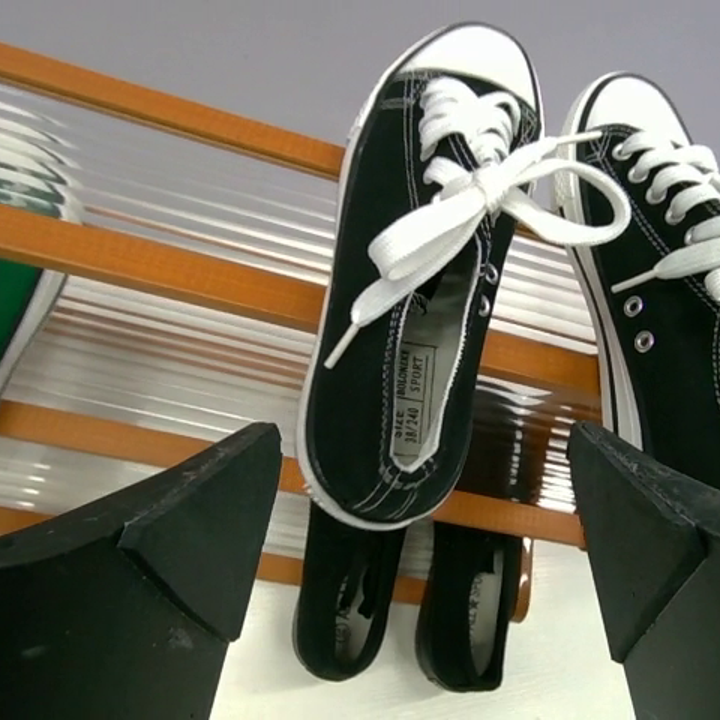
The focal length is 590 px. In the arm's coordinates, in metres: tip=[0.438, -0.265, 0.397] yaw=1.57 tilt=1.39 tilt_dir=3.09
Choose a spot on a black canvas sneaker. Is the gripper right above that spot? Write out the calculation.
Black canvas sneaker: at (447, 150)
Where the gripper would land: (385, 486)
Error right in the picture: about 0.013 m
Error up in the picture: about 0.129 m
Picture right, in the arm's axes = (cos(yaw), sin(yaw)) = (cos(1.57), sin(1.57)) = (0.001, 1.000)
Picture up, in the arm's axes = (-sin(yaw), cos(yaw)) = (-1.000, 0.001)
Move = error right * picture right + error up * picture up = 0.013 * (0.001, 1.000) + 0.129 * (-1.000, 0.001) = (-0.129, 0.013) m
Target = tip + move = (0.438, -0.265) + (-0.129, 0.013) = (0.309, -0.252) m
Distance to move = sqrt((-0.129)^2 + 0.013^2) = 0.130 m
Lined up (within 0.02 m)? 0.130 >= 0.02, so no
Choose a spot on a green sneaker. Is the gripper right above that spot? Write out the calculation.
Green sneaker: at (8, 171)
Where the gripper would land: (385, 486)
Error right in the picture: about -0.197 m
Error up in the picture: about 0.188 m
Picture right, in the arm's axes = (cos(yaw), sin(yaw)) = (cos(1.57), sin(1.57)) = (0.001, 1.000)
Picture up, in the arm's axes = (-sin(yaw), cos(yaw)) = (-1.000, 0.001)
Move = error right * picture right + error up * picture up = -0.197 * (0.001, 1.000) + 0.188 * (-1.000, 0.001) = (-0.188, -0.197) m
Target = tip + move = (0.438, -0.265) + (-0.188, -0.197) = (0.250, -0.462) m
Distance to move = sqrt((-0.188)^2 + (-0.197)^2) = 0.272 m
Lined up (within 0.02 m)? 0.272 >= 0.02, so no
